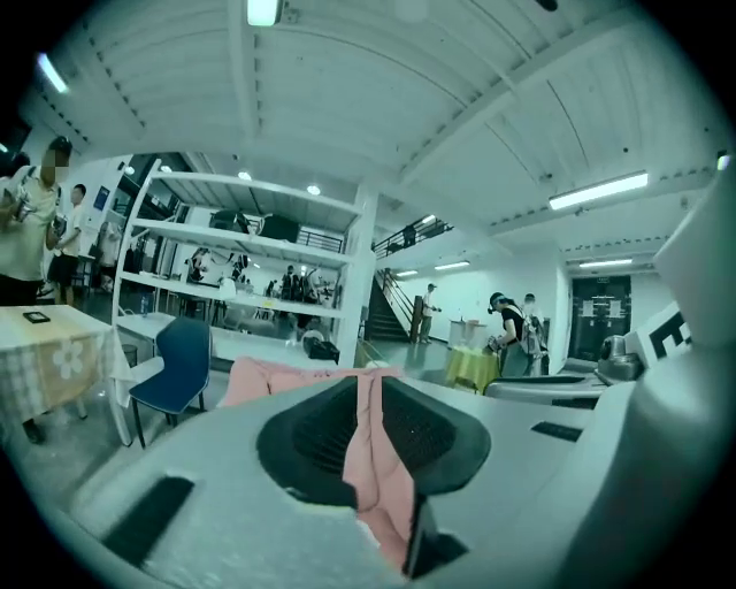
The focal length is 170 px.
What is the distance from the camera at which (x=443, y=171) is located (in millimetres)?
1830

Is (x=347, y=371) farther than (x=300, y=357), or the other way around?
(x=300, y=357)

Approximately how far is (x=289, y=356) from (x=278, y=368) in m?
0.786

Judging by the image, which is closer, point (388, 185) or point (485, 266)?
point (388, 185)

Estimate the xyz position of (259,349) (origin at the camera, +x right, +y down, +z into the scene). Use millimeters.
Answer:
(-854, 444, 1197)

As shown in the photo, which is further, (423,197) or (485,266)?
(485,266)

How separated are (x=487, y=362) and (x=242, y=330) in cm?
275.0

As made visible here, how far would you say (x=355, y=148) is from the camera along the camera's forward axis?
67.42 inches

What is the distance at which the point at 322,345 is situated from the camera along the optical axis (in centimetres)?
138.9

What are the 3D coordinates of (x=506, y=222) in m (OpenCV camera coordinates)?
(2.391, -1.216, 2.416)

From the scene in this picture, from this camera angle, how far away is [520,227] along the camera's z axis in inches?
86.39

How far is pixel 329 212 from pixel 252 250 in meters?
0.765

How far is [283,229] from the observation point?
1.150m

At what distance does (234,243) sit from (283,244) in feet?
1.624

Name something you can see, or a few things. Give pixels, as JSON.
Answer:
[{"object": "staircase", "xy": [390, 314]}]

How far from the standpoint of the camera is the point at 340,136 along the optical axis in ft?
5.036

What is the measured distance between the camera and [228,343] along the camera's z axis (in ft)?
3.670

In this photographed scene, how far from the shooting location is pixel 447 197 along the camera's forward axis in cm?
229.7
